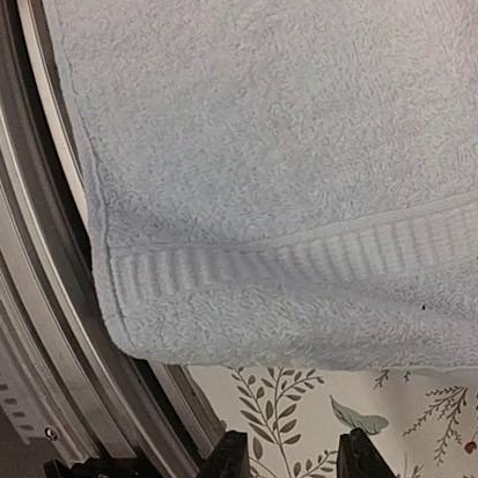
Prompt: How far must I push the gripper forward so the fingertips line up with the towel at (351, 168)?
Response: 65 mm

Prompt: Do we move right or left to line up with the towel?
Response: right

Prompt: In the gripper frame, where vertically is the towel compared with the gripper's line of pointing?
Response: up: 55 mm

